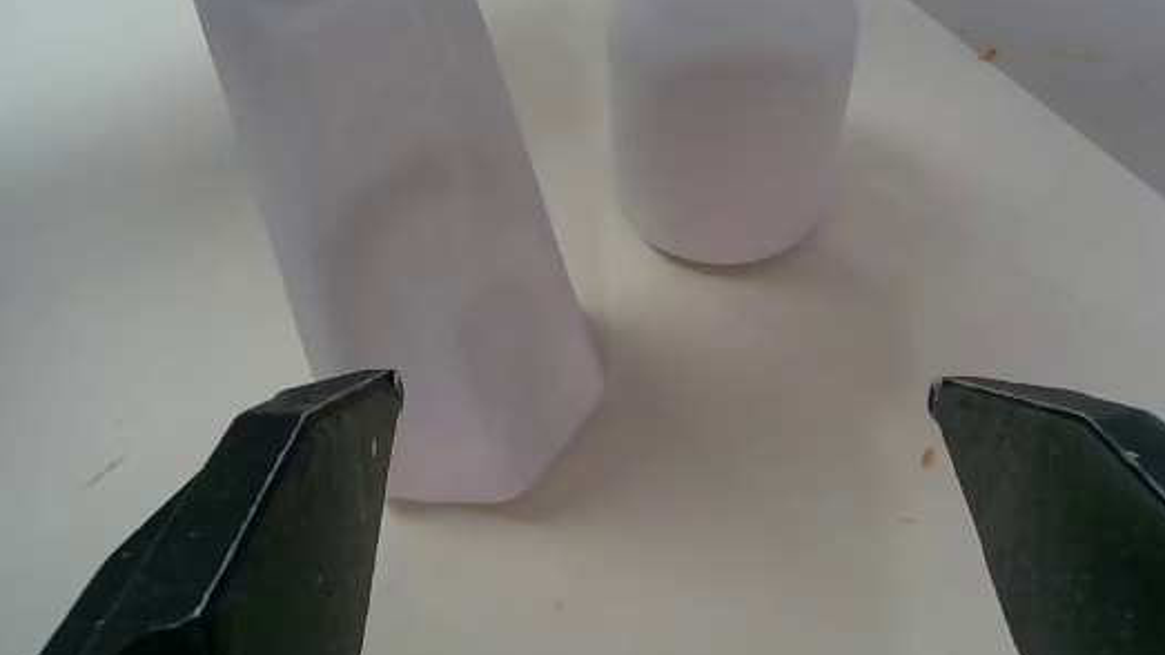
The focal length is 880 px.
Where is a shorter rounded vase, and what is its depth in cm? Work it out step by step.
Position in the image: (731, 90)
Edges: (611, 92), (847, 92)
Apparent size = 847 - 611 = 236 px
True size ~ 6.7 cm
Distance = focal length * true size / apparent size = 880 * 6.7 / 236 = 25.0 cm
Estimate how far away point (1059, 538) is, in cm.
7.8
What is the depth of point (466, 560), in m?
0.226
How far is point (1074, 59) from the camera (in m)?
0.346
